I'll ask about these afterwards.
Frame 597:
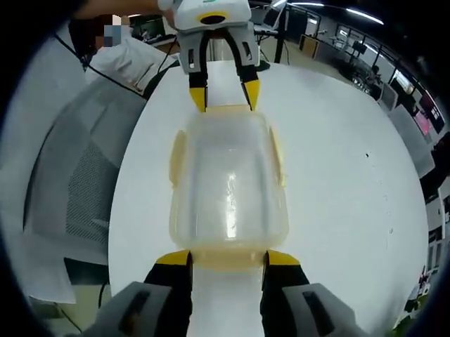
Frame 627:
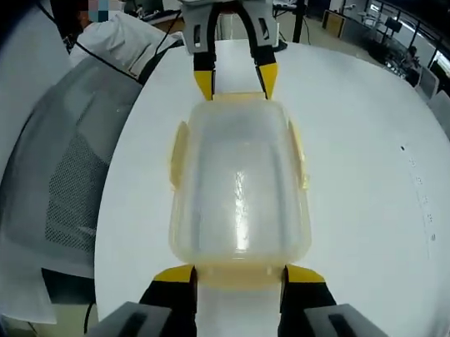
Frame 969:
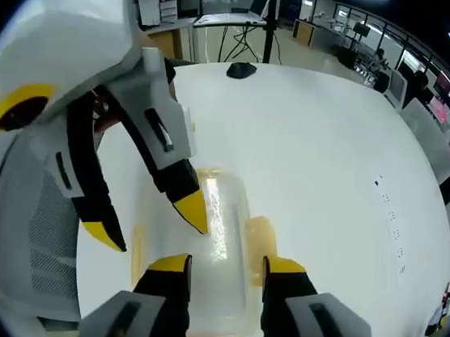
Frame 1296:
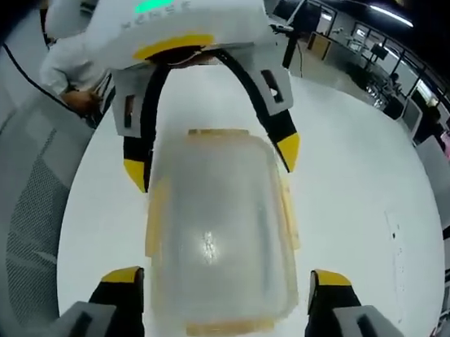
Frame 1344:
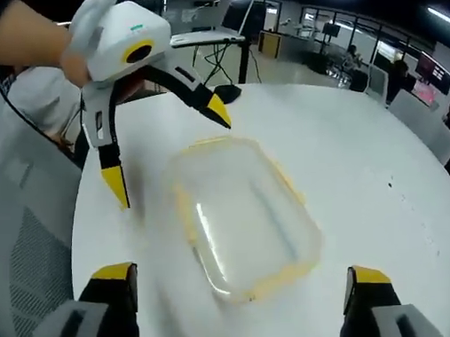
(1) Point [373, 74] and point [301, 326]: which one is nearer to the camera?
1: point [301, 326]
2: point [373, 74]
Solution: 1
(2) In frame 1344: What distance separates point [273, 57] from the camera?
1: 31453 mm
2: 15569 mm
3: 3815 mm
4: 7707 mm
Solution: 3
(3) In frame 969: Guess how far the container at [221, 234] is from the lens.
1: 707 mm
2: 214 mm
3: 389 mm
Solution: 2
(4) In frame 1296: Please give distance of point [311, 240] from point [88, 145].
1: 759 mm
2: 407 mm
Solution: 2
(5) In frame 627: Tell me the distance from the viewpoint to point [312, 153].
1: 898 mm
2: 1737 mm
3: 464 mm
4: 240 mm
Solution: 4
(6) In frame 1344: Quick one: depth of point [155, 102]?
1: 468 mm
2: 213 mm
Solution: 1
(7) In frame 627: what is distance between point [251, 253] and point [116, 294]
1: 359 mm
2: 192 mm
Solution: 2
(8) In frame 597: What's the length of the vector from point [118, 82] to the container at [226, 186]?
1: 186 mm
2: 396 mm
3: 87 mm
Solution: 2
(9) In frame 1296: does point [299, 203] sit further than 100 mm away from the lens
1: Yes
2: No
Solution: 1
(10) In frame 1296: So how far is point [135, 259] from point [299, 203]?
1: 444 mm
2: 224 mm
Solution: 2
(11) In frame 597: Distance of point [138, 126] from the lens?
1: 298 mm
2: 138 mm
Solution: 1
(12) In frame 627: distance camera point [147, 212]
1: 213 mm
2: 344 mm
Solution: 1
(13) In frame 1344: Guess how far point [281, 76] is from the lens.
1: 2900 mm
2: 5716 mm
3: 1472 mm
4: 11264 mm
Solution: 1
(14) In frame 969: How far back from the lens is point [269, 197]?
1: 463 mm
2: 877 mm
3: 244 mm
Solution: 3
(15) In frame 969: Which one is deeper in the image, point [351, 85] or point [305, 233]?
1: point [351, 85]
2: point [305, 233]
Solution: 1
